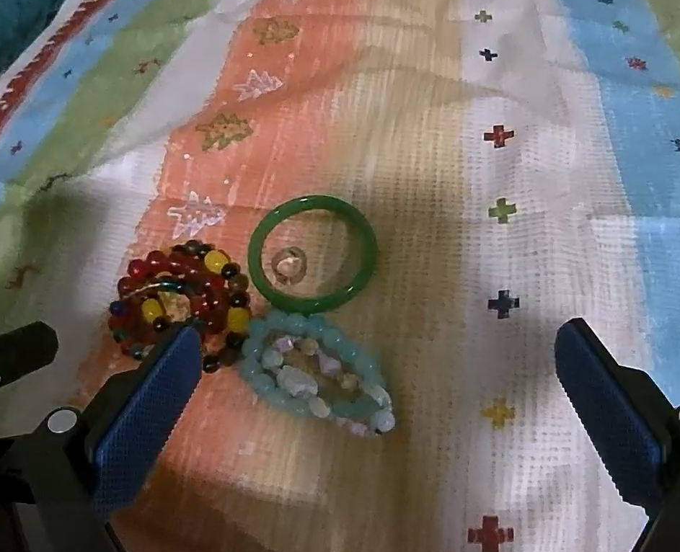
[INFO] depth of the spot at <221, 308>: 24 centimeters
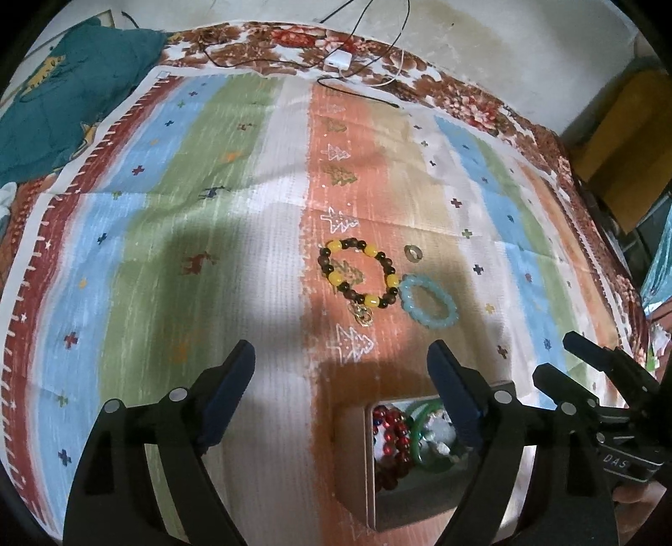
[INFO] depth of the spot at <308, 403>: 18 centimeters
